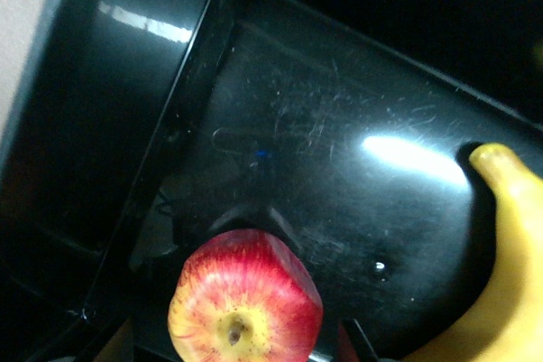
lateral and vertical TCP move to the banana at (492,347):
Right 5 in and down 0 in
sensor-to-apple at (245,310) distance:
6 in
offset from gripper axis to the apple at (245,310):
Right 0 in and up 1 in
